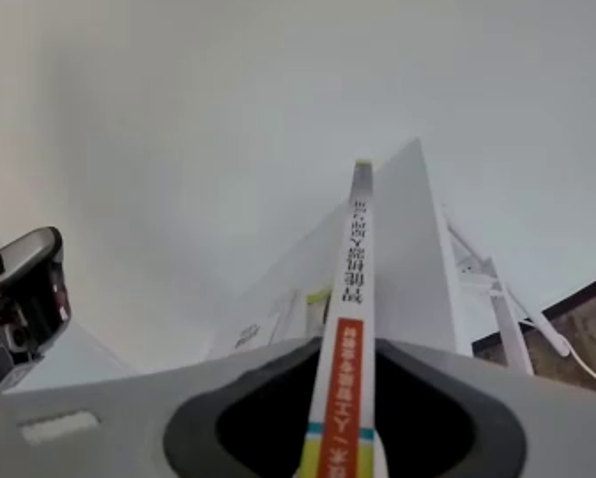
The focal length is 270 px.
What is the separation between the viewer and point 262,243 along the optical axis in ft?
2.59

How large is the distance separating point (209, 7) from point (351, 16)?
27.1 centimetres

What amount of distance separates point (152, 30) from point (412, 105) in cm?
56.5

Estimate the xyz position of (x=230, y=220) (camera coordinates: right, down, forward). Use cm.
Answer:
(-19.3, -5.1, 76.4)

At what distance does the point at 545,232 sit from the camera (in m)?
0.48

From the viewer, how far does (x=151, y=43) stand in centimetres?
47.3

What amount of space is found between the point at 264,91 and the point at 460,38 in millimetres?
369

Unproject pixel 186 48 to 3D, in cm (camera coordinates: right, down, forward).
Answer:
(-24.3, -38.2, 46.4)

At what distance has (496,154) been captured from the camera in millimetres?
409

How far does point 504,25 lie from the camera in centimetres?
25.8

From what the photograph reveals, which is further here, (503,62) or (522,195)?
(522,195)

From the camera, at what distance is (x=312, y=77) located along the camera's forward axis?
43.5 centimetres

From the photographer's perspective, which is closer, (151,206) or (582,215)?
(582,215)

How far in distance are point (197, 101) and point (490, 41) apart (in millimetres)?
586

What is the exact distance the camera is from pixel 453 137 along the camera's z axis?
0.42m

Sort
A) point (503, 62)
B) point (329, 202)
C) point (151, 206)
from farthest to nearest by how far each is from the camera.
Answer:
point (151, 206) > point (329, 202) > point (503, 62)

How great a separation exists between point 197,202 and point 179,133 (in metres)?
0.21

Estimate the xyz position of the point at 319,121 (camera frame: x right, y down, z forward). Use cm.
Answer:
(3.7, -23.0, 49.2)

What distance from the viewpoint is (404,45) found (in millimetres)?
344

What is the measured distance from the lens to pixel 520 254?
0.54m

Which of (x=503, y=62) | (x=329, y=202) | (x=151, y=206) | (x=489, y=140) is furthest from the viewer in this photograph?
(x=151, y=206)

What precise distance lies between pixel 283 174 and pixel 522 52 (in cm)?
53.1

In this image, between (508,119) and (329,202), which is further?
(329,202)
